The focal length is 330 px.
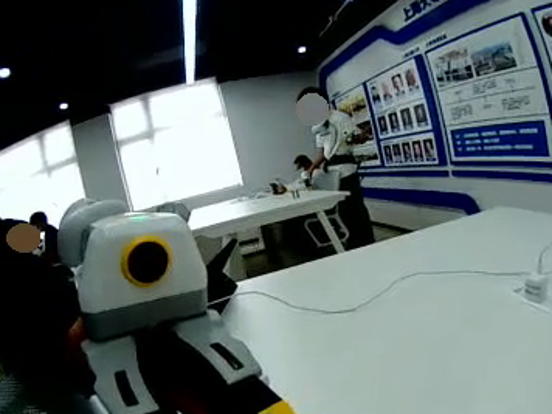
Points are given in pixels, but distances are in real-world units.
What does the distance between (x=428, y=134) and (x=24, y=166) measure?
5.30 meters

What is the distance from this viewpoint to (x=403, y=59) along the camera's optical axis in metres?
2.87

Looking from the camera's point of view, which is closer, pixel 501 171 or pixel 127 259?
pixel 127 259

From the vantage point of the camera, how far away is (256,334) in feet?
1.66

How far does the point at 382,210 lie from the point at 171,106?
127.25 inches

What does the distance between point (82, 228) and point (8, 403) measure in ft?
0.64

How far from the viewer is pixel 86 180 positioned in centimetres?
416.1

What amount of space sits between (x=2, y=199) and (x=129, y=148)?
2251 mm

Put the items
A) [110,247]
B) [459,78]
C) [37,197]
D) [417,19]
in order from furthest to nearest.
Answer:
[37,197] > [417,19] > [459,78] > [110,247]

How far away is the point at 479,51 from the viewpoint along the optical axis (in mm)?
1928

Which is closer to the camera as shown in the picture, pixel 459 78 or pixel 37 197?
pixel 459 78

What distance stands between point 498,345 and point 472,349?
3.9cm

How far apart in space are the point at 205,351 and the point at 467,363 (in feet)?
1.06

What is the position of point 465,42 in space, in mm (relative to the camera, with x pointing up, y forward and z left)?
(1364, 2029, -1479)

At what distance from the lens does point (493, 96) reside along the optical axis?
1.96m

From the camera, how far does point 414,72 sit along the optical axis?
2.77 metres

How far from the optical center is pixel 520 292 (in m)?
0.42

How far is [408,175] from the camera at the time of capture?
10.917 feet

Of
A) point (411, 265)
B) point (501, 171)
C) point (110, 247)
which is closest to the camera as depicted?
point (110, 247)

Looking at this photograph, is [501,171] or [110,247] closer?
[110,247]

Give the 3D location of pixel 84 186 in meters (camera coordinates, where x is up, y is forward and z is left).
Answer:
(0.393, 4.157, 2.734)

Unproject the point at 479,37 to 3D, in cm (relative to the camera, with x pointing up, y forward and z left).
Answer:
(134.8, 187.3, -151.7)

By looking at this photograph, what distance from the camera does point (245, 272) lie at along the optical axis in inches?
121.05
